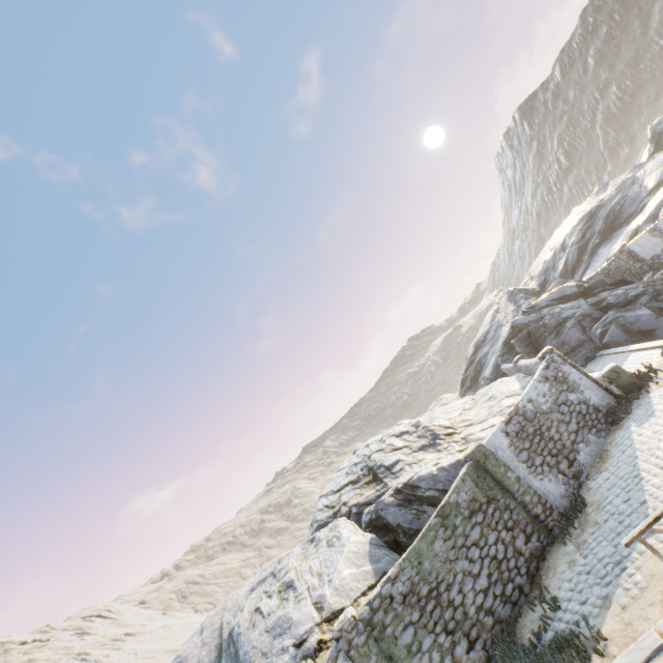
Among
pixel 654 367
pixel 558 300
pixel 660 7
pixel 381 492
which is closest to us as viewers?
pixel 654 367

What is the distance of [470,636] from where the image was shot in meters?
8.53

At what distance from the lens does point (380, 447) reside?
21.5m

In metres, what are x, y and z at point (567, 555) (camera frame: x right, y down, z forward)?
(6.40, 6.09, 9.01)

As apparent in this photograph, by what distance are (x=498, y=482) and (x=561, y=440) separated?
10.2 ft

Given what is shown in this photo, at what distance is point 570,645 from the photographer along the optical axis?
6.66 meters

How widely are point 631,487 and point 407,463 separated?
1000 cm

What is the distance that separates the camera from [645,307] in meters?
18.5

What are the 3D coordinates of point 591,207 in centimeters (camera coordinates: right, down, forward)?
(2372, -1131, 3030)

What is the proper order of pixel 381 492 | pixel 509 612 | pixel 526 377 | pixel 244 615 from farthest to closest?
pixel 526 377
pixel 381 492
pixel 244 615
pixel 509 612

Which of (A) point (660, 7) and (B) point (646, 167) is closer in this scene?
(B) point (646, 167)

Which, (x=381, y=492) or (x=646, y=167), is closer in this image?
(x=381, y=492)

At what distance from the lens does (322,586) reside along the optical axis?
10.8 m

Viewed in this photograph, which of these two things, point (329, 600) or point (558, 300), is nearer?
point (329, 600)

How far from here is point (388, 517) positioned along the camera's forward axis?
510 inches

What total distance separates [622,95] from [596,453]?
351 ft

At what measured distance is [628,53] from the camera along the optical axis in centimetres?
7719

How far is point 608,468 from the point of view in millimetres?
10414

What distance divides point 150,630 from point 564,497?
48.9 meters

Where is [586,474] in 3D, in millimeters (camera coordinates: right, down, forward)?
(8552, 4805, 11102)

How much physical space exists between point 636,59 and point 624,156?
70.4 feet

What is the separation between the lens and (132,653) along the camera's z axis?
3022 centimetres

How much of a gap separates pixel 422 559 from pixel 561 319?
1831 centimetres
